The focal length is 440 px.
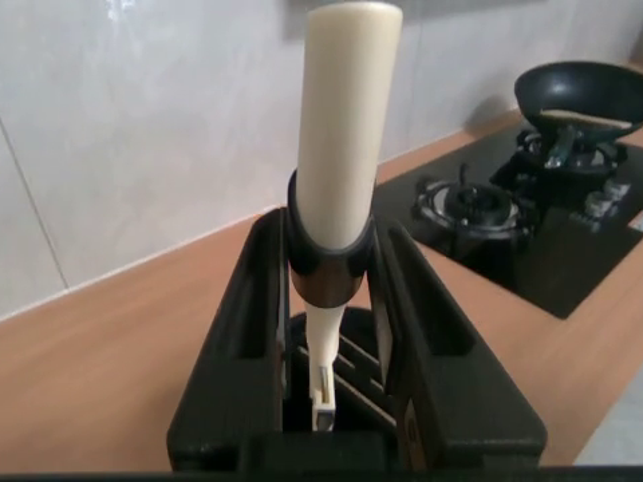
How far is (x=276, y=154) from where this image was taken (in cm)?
82.6

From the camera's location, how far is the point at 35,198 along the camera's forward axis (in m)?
0.560

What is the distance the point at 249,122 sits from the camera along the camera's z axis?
0.749 metres

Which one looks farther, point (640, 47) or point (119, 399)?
point (640, 47)

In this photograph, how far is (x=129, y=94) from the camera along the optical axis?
1.923ft

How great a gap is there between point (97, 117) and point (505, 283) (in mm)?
633

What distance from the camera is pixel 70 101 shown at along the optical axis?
0.538m

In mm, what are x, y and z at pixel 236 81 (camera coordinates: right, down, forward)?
(-137, -255, 694)

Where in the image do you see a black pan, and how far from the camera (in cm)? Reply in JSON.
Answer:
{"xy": [592, 93], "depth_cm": 103.3}

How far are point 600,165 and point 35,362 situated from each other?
103.4 centimetres

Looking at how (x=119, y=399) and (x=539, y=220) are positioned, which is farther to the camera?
(x=539, y=220)

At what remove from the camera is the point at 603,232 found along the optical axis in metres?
0.782

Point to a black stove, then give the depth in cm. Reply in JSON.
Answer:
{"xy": [537, 213], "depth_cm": 83.2}

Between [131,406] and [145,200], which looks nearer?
[131,406]

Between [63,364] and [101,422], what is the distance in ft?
0.366

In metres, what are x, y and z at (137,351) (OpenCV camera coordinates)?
(-0.238, 0.142, 0.547)

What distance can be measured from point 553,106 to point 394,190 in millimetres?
468

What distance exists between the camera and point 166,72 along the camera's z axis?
61.0cm

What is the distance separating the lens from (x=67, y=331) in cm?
57.1
